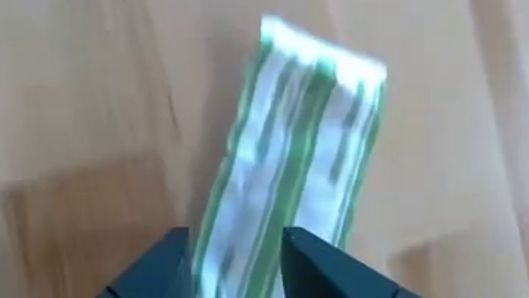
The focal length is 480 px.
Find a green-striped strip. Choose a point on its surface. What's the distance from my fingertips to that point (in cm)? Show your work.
Where the fingertips would meet: at (245, 242), depth: about 10.9 cm
Green-striped strip: at (291, 198), depth: about 11.9 cm
Ahead = object depth - fingertip depth = 11.9 - 10.9 = 1.0 cm
Right of the fingertips: about 1.2 cm
Down from the fingertips: about -0.9 cm
Distance = sqrt(ahead^2 + right^2 + down^2) = sqrt(1.0^2 + 1.2^2 + (-0.9)^2) = 1.8 cm
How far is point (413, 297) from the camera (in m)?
0.070
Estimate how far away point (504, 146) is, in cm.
13.9
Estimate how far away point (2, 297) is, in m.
0.109
